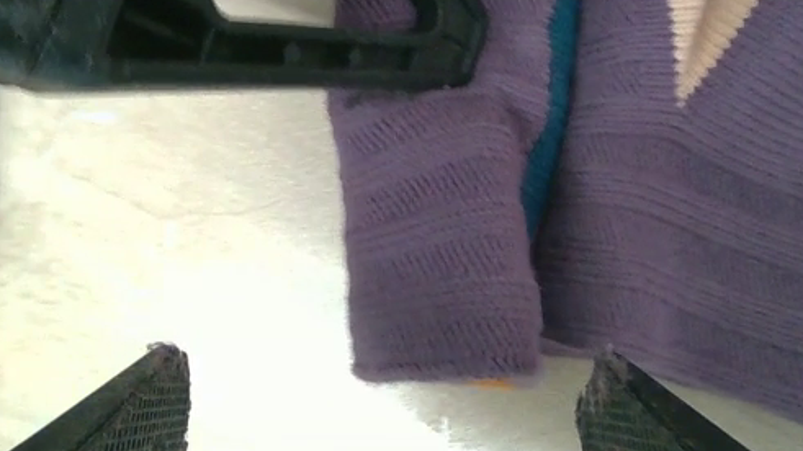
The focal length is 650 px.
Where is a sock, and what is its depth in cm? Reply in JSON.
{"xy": [445, 170], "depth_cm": 11.2}
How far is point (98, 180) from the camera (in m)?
0.173
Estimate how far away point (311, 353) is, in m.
0.152
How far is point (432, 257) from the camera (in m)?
0.110
